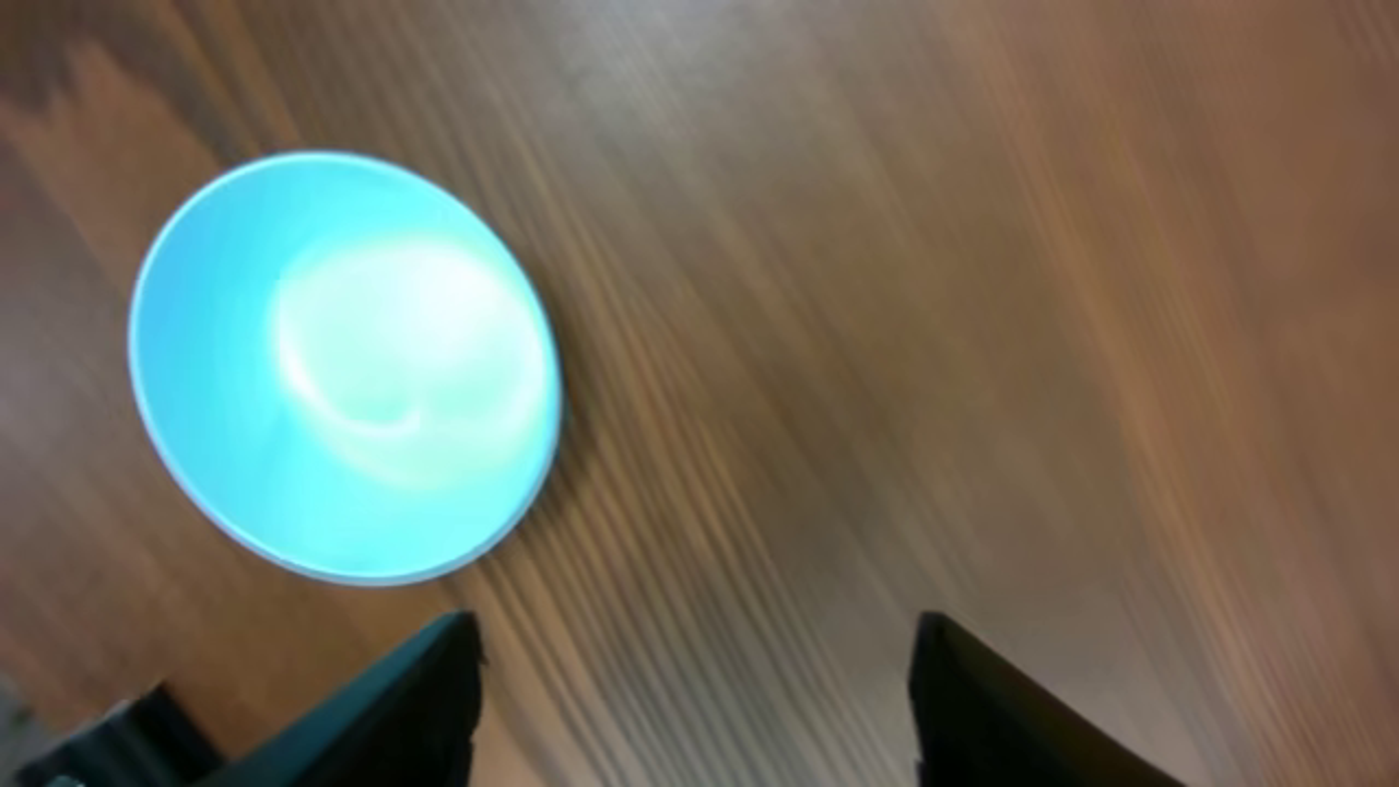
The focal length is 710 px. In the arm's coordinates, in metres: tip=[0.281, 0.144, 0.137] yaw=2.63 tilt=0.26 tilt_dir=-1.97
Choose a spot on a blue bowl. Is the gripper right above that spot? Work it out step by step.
Blue bowl: at (346, 381)
Going straight down, the gripper lands at: (710, 405)
Error right in the picture ≈ -0.126 m
Error up in the picture ≈ 0.007 m
Picture right, in the arm's axes = (cos(yaw), sin(yaw)) = (cos(2.63), sin(2.63)) = (-0.872, 0.490)
Picture up, in the arm's axes = (-sin(yaw), cos(yaw)) = (-0.490, -0.872)
Move = error right × picture right + error up × picture up = -0.126 × (-0.872, 0.490) + 0.007 × (-0.490, -0.872) = (0.106, -0.068) m
Target = tip + move = (0.281, 0.144) + (0.106, -0.068) = (0.387, 0.076) m
Distance to move = √(0.106² + (-0.068)²) = 0.126 m
Lined up (within 0.02 m)? 0.126 ≥ 0.02, so no
